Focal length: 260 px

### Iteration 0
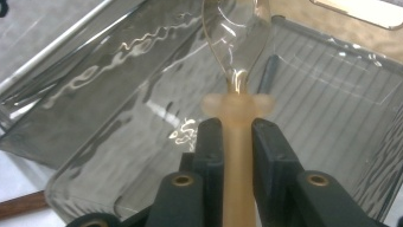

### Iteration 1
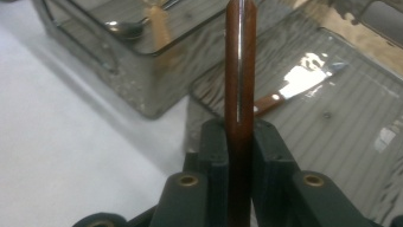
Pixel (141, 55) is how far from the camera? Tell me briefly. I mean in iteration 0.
By my estimate, pixel (141, 55) is 23.2 cm from the camera.
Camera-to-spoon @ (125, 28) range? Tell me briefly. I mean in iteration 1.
The depth of the spoon @ (125, 28) is 25.7 cm.
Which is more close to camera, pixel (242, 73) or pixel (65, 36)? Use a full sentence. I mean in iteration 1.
Checking pixel (242, 73) against pixel (65, 36), the one with less depth is pixel (242, 73).
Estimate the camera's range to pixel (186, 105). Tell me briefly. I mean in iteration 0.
Along the camera's viewing axis, pixel (186, 105) is 23.1 cm out.
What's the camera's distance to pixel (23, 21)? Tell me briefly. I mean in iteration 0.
Pixel (23, 21) is at a depth of 28.6 cm.
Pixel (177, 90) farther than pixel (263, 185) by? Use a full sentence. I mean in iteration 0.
The front-to-back separation from pixel (263, 185) back to pixel (177, 90) is 13.4 cm.
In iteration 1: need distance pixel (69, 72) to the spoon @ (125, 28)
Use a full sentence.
A straight line from pixel (69, 72) to the spoon @ (125, 28) would be 6.7 cm long.
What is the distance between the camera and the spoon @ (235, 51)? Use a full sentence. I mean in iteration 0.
By my estimate, the spoon @ (235, 51) is 9.2 cm from the camera.
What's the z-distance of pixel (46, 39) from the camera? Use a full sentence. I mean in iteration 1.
From where the picture was taken, pixel (46, 39) is about 25.5 cm away.
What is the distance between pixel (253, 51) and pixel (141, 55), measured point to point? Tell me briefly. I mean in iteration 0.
The straight-line distance between pixel (253, 51) and pixel (141, 55) is 16.0 cm.
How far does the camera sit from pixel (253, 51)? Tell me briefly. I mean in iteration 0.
Pixel (253, 51) has a depth from the camera of 9.2 cm.
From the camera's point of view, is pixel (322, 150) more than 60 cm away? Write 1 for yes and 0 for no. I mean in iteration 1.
0
